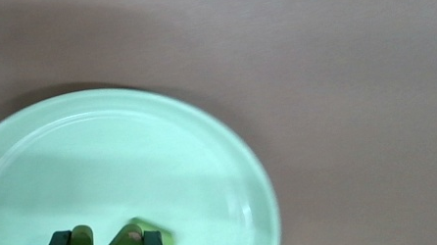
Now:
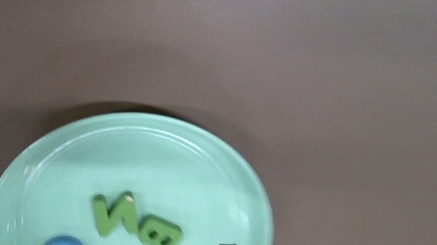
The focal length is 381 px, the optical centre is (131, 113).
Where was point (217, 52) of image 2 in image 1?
[206, 23]
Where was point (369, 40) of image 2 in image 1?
[379, 7]
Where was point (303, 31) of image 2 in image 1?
out of view
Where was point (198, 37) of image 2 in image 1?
[184, 5]
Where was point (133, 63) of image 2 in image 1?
[110, 37]
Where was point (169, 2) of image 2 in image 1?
out of view
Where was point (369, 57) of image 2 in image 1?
[380, 26]
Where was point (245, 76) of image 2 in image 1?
[240, 51]
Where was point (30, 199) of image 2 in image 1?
out of view
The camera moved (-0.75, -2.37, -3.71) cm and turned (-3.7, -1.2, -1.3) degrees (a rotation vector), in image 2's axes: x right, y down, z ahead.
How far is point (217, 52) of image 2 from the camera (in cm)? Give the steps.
Same point in image 1: (206, 23)
Lens distortion: small
With the camera's turn undone = (206, 23) rotated by (3.7, 1.2, 1.3) degrees = (218, -2)
Disparity in y = -2 - 52 = -54 px
Pixels from centre = -2 - 113 = -115 px
Depth = (focal length * move down - pixels from centre * move ahead) / disparity = (381 * (-2.37) - (-115) * (-3.71)) / (-54) = (-902.97 - 426.65) / (-54) = -1329.62 / (-54) = 24.6 cm
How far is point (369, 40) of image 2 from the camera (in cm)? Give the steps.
Same point in image 1: (379, 7)
Lens distortion: small
With the camera's turn undone = (379, 7) rotated by (3.7, 1.2, 1.3) degrees = (398, -16)
Disparity in y = -16 - 40 = -56 px
Pixels from centre = -16 - 113 = -129 px
Depth = (focal length * move down - pixels from centre * move ahead) / disparity = (381 * (-2.37) - (-129) * (-3.71)) / (-56) = (-902.97 - 478.59) / (-56) = -1381.56 / (-56) = 24.7 cm
